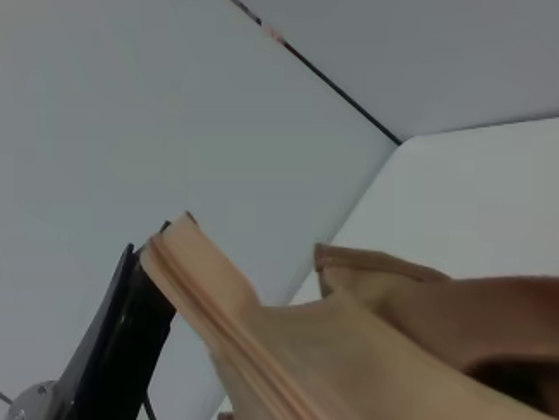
Point (291, 277) is how far from the camera? Tell me briefly.
=> Its depth is about 973 mm.
How much distance lies between point (389, 7) and point (291, 277), point to point? Tell me briefly.
=> 287 mm or so.
How far away does point (389, 7) sit from the point where this was shot? Tell me briefly.
=> Estimated at 801 mm.
